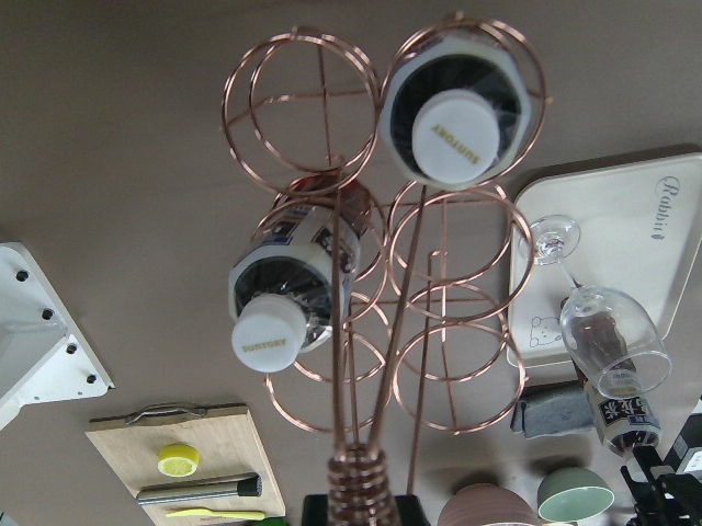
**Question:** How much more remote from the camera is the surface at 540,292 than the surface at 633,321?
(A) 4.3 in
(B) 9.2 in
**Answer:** (A) 4.3 in

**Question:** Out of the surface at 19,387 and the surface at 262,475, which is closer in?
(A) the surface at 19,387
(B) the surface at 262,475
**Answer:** (A) the surface at 19,387

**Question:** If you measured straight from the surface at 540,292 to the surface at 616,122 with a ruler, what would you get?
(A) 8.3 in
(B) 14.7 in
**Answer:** (A) 8.3 in

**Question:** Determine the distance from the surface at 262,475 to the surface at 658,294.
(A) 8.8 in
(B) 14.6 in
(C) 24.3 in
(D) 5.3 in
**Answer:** (C) 24.3 in

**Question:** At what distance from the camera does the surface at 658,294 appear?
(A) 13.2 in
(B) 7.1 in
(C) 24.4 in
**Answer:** (C) 24.4 in

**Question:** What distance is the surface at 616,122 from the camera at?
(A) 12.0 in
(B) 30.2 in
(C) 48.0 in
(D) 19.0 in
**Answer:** (D) 19.0 in

